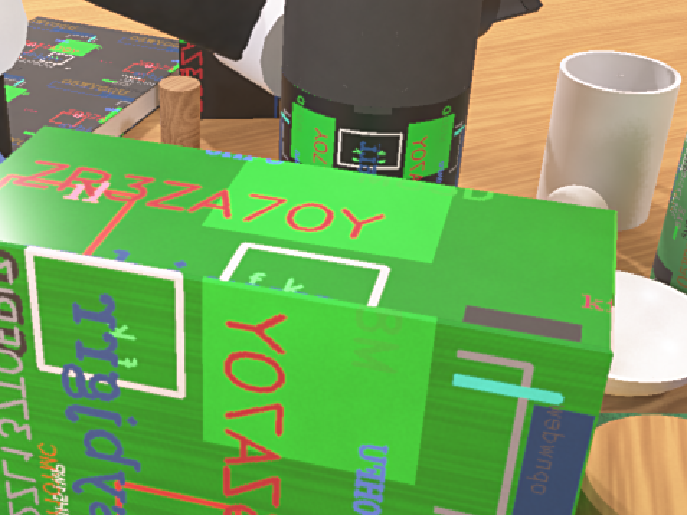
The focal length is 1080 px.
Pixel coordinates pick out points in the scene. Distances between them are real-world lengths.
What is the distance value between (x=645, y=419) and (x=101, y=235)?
0.171 metres

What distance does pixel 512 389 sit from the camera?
0.744 feet

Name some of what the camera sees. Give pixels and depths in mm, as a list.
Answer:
- mug [609, 130]: 679 mm

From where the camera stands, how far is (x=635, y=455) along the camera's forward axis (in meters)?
0.307

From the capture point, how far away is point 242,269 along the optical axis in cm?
23.5

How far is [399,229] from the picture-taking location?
0.254 metres

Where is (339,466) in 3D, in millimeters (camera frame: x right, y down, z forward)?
(-1, 48, 248)

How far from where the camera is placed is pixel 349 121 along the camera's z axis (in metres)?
0.475

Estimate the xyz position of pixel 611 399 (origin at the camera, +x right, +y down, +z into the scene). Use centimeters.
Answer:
(13.5, 7.2, 55.9)

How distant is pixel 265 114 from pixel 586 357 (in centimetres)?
63.9

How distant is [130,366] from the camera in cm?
24.7

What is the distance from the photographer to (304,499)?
0.255m

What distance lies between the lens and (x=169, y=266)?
0.234 m
